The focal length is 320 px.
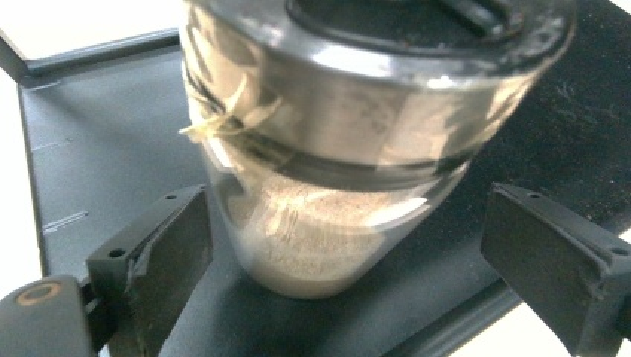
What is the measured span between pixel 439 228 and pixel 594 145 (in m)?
0.115

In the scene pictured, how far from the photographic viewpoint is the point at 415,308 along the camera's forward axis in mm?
127

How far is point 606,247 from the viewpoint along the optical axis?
64mm

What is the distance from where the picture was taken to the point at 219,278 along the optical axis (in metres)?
0.123

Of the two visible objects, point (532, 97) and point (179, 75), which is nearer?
point (179, 75)

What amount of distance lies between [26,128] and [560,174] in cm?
26.4

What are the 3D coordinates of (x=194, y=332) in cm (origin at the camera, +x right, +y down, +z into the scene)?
(-4.2, 5.5, 11.3)

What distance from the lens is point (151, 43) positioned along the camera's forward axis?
0.590 ft

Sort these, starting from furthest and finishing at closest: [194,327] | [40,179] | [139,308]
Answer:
[40,179], [194,327], [139,308]

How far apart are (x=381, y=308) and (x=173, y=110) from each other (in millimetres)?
133

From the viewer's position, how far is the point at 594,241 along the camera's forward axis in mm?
66

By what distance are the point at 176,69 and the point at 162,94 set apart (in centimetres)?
2.0

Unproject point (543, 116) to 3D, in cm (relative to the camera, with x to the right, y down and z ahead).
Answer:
(13.5, -3.6, 18.8)

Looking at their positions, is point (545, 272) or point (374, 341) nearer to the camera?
point (545, 272)

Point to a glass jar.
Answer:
[328, 171]

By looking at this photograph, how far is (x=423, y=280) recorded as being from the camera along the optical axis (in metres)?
0.132

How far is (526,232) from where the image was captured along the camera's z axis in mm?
79

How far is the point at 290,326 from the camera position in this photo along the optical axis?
0.388 ft
